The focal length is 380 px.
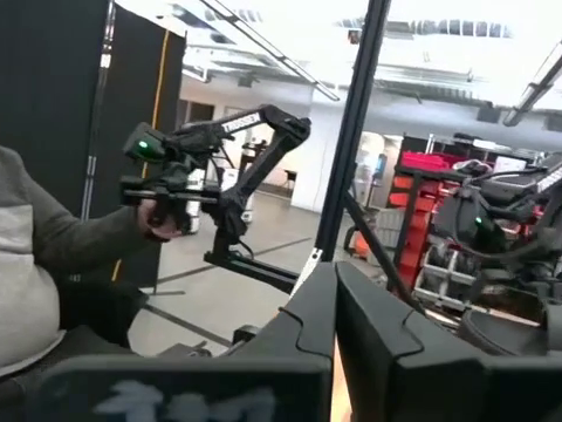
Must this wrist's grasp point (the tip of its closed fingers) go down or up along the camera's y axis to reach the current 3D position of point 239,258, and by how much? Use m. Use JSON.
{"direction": "down", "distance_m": 0.092}

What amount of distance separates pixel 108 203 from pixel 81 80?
2.171ft

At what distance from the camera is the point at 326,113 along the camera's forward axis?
499.7 cm

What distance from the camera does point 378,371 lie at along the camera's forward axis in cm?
6.6

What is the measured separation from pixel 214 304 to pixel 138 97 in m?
1.385

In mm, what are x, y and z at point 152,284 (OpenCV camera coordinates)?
(-850, 487, 2543)

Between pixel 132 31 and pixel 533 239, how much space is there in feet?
7.220

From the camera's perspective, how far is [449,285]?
2.070 m

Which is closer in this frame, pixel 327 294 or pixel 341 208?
pixel 327 294

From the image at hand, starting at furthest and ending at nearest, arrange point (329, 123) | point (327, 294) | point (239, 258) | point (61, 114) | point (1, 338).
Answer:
point (329, 123) > point (61, 114) > point (239, 258) > point (1, 338) > point (327, 294)

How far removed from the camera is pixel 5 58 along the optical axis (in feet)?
5.479

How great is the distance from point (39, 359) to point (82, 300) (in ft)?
0.669

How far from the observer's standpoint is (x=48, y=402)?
0.120ft

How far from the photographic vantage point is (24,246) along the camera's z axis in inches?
27.31

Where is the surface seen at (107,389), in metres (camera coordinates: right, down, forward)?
(-0.016, 0.017, 0.036)

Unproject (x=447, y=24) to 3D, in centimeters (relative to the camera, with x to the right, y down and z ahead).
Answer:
(151.9, -170.0, 336.7)

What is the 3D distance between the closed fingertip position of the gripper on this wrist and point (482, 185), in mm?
562

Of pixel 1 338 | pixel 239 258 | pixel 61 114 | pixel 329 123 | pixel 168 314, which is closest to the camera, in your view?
pixel 1 338

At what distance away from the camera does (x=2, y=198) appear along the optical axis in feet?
2.219

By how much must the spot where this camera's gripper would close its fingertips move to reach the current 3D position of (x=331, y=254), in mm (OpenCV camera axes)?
(88, 69, 650)

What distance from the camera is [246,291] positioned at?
291.9 cm

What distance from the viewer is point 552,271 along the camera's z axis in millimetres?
492

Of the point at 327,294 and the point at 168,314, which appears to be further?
the point at 168,314

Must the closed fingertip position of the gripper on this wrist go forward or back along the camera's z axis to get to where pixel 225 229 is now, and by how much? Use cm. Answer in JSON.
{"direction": "forward", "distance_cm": 73.9}

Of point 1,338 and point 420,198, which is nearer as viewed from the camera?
point 1,338

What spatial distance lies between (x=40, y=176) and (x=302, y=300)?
2.150 metres

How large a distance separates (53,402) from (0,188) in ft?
2.619
